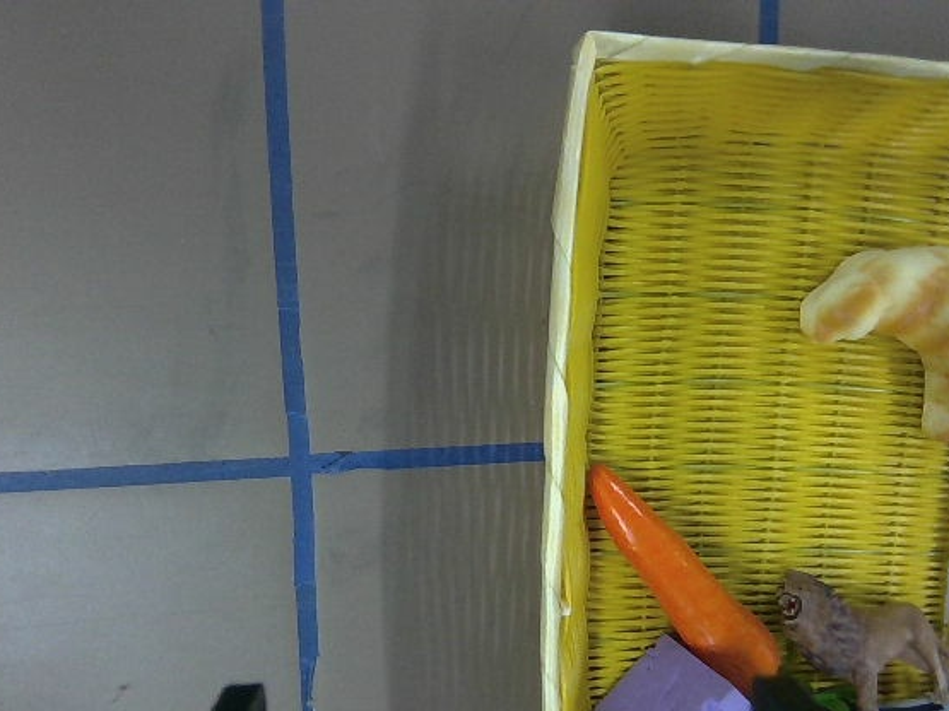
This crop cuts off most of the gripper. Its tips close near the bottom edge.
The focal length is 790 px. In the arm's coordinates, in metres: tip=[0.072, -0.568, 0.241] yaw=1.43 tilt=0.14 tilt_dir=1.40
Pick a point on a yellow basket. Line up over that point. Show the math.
Yellow basket: pixel (727, 170)
Spot straight below the gripper: (406, 478)
Error right in the image: about 0.157 m
Error up in the image: about 0.147 m
Image right, in the arm's axes = (cos(yaw), sin(yaw)) = (cos(1.43), sin(1.43)) = (0.140, 0.990)
Image up, in the arm's axes = (-sin(yaw), cos(yaw)) = (-0.990, 0.140)
Move = error right * image right + error up * image up = 0.157 * (0.140, 0.990) + 0.147 * (-0.990, 0.140) = (-0.124, 0.176) m
Target = tip + move = (0.072, -0.568) + (-0.124, 0.176) = (-0.052, -0.392) m
Length of the move = sqrt((-0.124)^2 + 0.176^2) = 0.215 m
Already lined up (within 0.02 m)? 0.215 >= 0.02, so no
